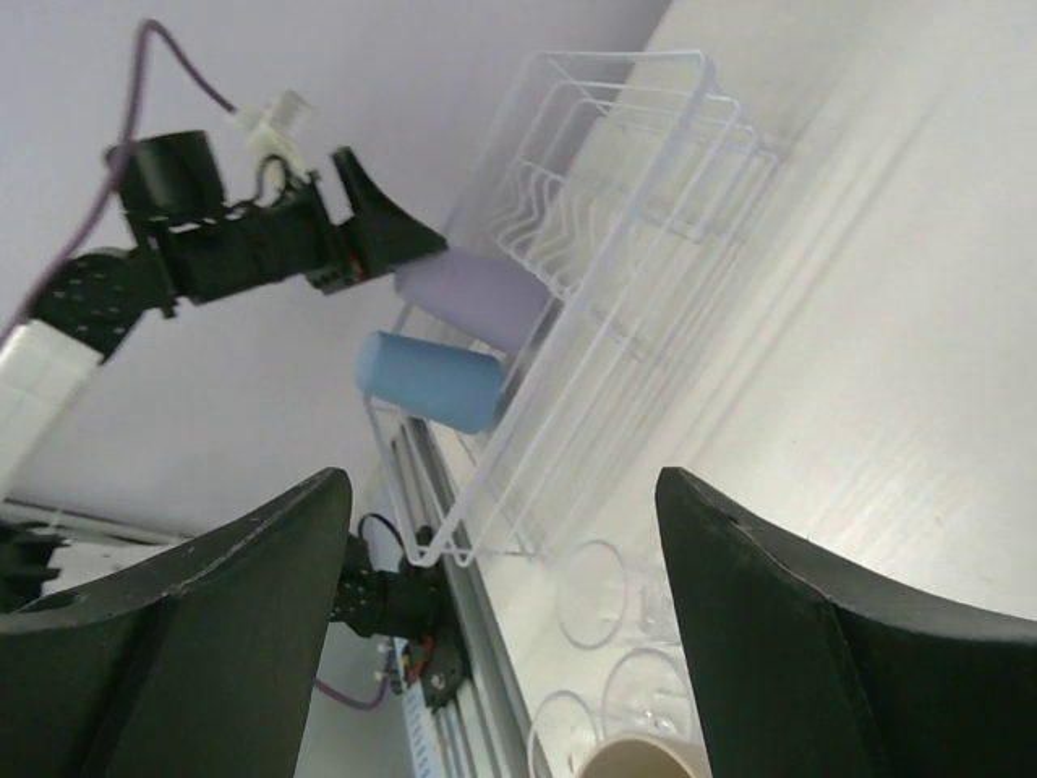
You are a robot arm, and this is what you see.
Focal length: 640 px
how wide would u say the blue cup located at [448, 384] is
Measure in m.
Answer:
0.075 metres
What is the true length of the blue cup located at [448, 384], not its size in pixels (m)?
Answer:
0.141 metres
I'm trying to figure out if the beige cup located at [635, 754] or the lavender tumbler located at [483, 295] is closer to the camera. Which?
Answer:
The beige cup
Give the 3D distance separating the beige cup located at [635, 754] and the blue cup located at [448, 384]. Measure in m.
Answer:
0.409 metres
